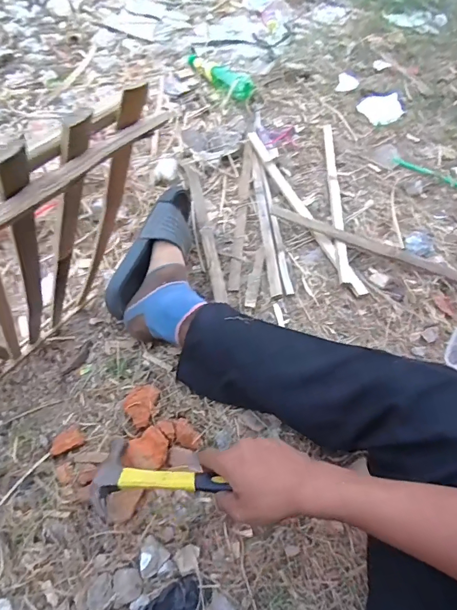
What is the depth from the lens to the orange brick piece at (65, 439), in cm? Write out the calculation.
Opposite edges: (49, 452), (84, 434)
Actual size parallel to the image plane: about 5.5 cm
Size in pixels = sqrt((84 - 49)^2 + (452 - 434)^2) = 39 px
Focal length: about 400 px
Depth = focal length * actual size / size in pixels = 400 * 5.5 / 39 = 56.4 cm
